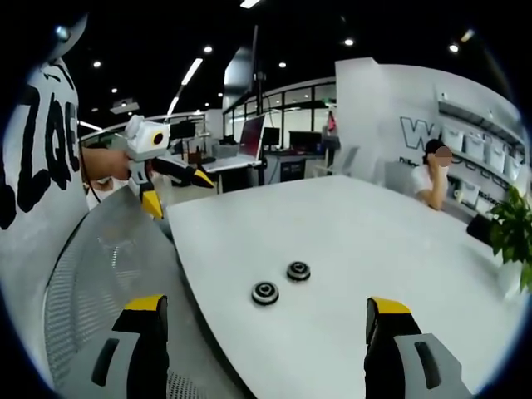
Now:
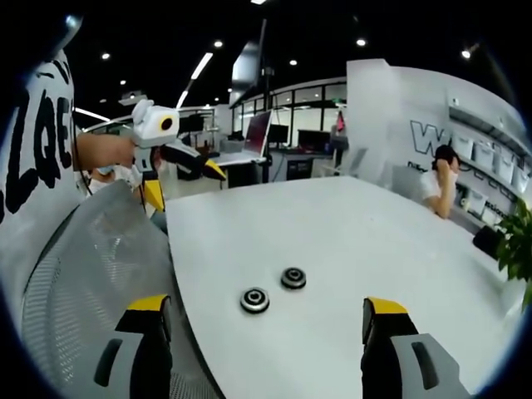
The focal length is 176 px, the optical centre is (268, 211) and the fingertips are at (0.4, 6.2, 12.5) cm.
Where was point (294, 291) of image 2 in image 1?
[300, 283]
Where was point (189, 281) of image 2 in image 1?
[200, 280]
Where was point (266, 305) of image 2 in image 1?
[276, 297]
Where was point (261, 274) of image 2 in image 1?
[268, 269]
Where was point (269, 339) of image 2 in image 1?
[281, 328]
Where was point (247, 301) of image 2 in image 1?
[258, 293]
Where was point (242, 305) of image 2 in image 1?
[253, 298]
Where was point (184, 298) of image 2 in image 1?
[197, 296]
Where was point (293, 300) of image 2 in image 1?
[300, 292]
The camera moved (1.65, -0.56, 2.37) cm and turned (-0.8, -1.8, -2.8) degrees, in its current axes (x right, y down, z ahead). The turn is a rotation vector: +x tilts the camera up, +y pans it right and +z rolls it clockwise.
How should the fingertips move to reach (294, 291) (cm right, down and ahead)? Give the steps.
In image 1: (300, 283)
Lens distortion: small
Corrected for the turn = (300, 283) rotated by (0.8, 1.8, 2.8) degrees = (302, 282)
Shift in y = 282 − 291 = -9 px, too small to triangulate
Estimated depth ≈ 26.8 cm
Right of the camera ≈ 4.4 cm
Down from the camera ≈ 13.2 cm
Offset = (right, down, depth) − fingertips = (4.4, 13.2, 26.8) − (0.4, 6.2, 12.5) = (4.0, 7.0, 14.3) cm
Is that point where the fingertips would close? no
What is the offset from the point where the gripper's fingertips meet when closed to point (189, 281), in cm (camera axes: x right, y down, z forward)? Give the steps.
In image 1: (200, 280)
Lens distortion: too large to triangulate
Estimated depth ≈ 26.7 cm
Right of the camera ≈ -13.7 cm
Down from the camera ≈ 12.2 cm
Offset = (right, down, depth) − fingertips = (-13.7, 12.2, 26.7) − (0.4, 6.2, 12.5) = (-14.1, 6.0, 14.2) cm
Is that point where the fingertips would close? no
